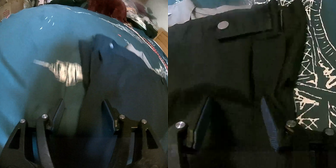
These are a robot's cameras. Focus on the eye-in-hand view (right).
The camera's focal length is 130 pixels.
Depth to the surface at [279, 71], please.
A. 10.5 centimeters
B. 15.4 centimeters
A.
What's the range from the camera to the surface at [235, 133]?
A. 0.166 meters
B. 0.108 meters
B.
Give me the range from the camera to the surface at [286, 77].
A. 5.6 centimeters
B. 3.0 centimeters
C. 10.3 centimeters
C.
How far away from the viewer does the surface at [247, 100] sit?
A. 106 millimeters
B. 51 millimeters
A.
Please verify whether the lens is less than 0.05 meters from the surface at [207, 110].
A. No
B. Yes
A.
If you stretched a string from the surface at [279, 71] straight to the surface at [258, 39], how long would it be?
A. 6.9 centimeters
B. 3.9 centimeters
B.
